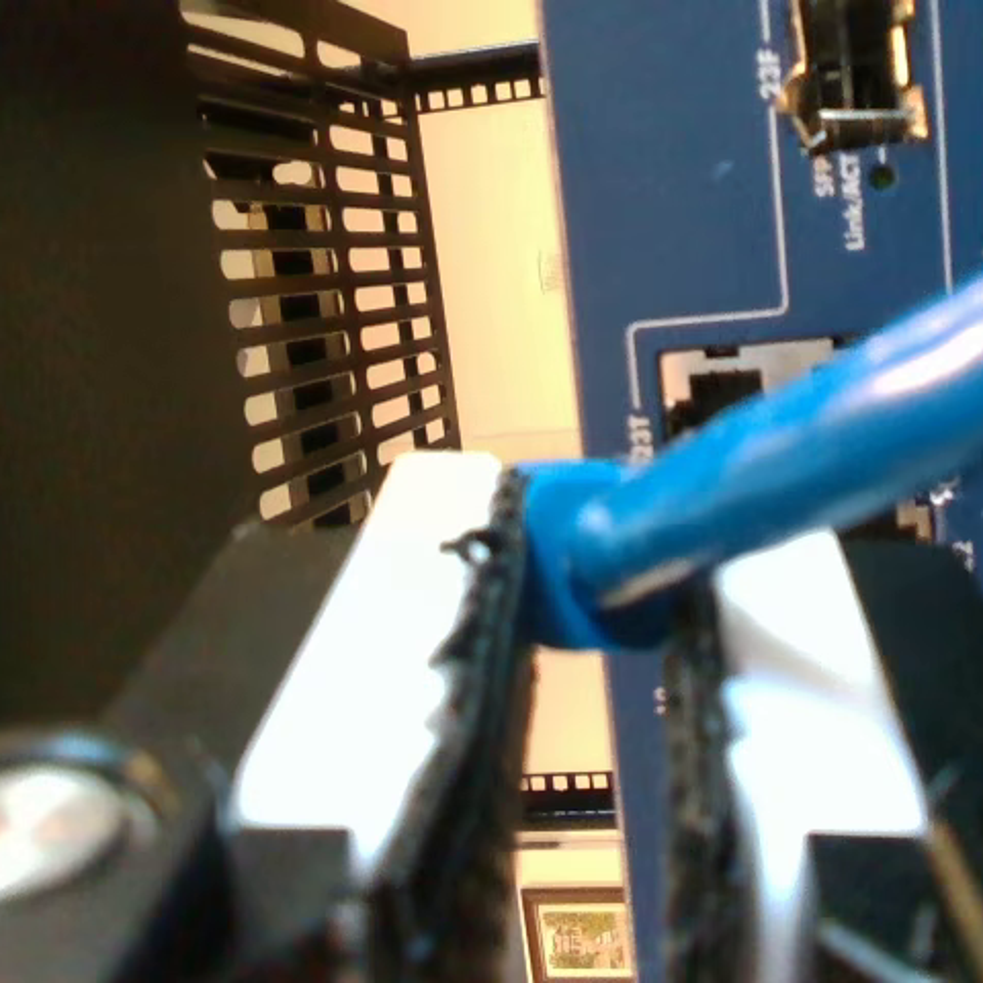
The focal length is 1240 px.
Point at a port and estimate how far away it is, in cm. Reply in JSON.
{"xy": [850, 97], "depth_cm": 11.8}
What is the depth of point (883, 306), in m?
0.12
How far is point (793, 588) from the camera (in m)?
0.09
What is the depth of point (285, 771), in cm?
7.0
